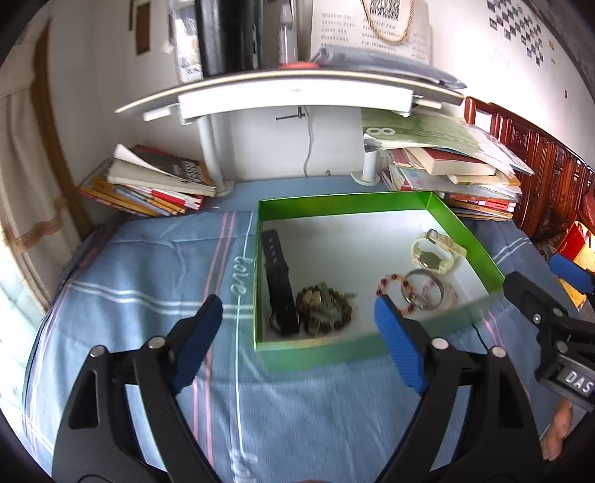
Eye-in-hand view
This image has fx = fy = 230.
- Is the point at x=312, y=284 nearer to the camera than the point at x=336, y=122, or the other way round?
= point at x=312, y=284
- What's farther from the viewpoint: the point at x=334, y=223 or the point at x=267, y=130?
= point at x=267, y=130
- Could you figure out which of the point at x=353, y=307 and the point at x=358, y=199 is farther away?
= point at x=358, y=199
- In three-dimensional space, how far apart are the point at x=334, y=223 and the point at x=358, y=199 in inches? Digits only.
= 2.0
